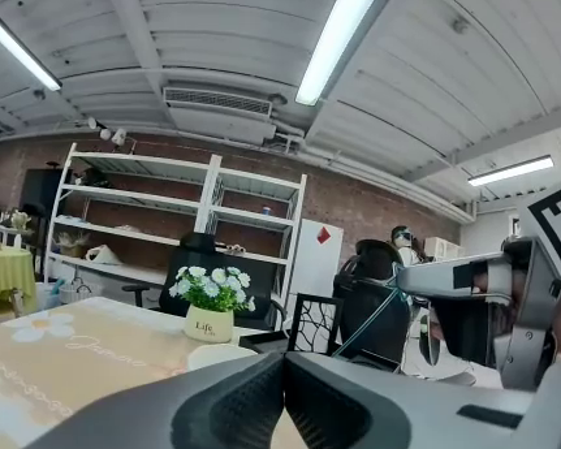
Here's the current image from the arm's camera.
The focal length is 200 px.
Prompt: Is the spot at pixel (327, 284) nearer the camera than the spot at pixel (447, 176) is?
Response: yes

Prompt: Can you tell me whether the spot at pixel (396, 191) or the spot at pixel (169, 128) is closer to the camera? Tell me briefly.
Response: the spot at pixel (169, 128)

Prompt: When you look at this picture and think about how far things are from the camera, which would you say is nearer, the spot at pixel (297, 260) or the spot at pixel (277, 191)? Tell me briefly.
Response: Looks like the spot at pixel (297, 260).

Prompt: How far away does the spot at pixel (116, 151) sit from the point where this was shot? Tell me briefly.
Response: 200 centimetres from the camera.

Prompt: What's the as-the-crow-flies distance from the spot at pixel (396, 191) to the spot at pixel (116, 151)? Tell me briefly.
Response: Approximately 407 centimetres.

